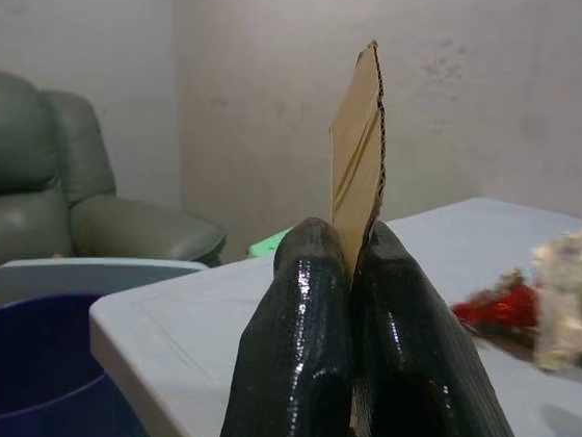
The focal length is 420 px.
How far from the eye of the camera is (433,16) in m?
0.871

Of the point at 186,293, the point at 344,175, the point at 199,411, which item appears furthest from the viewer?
the point at 186,293

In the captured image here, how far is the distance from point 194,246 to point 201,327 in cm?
65.6

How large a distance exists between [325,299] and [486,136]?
886 mm

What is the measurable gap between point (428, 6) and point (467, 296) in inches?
27.97

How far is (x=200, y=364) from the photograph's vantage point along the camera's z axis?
0.953ft

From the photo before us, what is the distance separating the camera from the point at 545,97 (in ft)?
2.565

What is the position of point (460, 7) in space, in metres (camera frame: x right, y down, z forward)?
(0.345, -0.428, 0.836)

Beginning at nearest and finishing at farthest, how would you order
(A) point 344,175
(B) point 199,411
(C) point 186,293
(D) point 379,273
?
1. (D) point 379,273
2. (A) point 344,175
3. (B) point 199,411
4. (C) point 186,293

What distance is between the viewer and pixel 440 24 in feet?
2.840

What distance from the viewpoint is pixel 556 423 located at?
25.2 centimetres

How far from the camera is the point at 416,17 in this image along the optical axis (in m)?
0.896

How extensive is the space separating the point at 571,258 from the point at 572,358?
7.6 centimetres

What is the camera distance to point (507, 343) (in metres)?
0.332

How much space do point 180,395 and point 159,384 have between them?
0.018 meters

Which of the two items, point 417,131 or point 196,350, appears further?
point 417,131

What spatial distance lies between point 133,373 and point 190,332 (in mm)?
52

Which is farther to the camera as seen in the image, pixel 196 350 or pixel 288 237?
pixel 196 350

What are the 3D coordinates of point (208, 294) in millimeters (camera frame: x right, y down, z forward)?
(-75, 69, 383)

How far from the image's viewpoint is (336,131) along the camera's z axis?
0.353ft

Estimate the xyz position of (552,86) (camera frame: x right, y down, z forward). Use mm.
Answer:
(495, -249, 776)

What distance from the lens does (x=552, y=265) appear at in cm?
31.7

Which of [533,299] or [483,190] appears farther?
[483,190]
